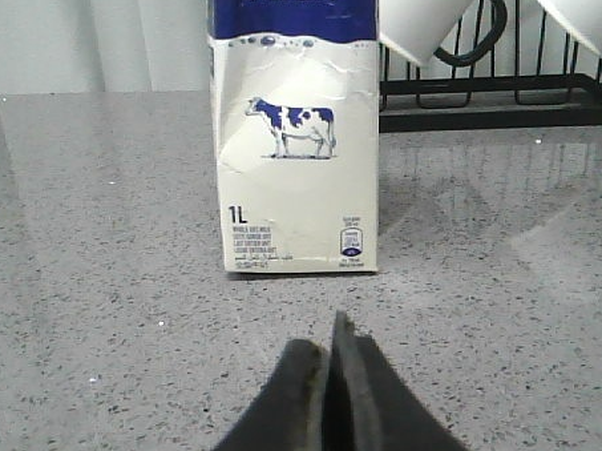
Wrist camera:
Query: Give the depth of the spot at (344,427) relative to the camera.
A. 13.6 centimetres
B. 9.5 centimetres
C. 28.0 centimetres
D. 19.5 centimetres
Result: B
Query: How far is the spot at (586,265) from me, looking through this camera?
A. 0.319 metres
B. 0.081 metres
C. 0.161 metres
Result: A
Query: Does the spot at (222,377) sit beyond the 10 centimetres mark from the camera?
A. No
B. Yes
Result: B
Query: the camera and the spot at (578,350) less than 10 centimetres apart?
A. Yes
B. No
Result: B
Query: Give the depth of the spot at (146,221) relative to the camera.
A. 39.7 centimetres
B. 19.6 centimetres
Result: A
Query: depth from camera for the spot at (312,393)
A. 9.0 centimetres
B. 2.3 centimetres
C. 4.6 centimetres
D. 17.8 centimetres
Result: A
